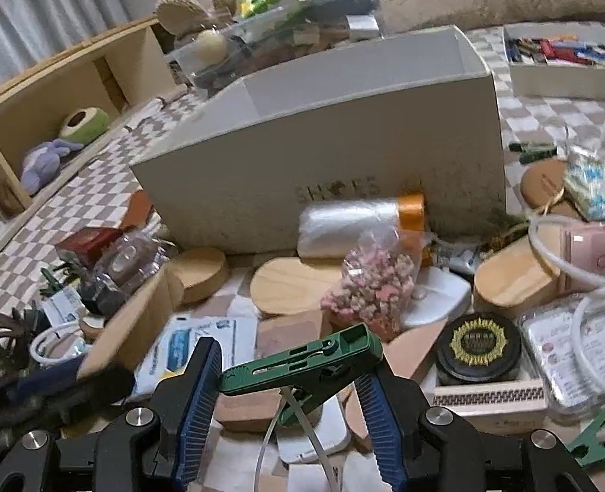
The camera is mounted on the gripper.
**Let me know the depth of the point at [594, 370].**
12.7 centimetres

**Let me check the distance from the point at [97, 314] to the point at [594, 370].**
37.3 centimetres

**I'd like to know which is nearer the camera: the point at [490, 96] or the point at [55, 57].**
the point at [490, 96]

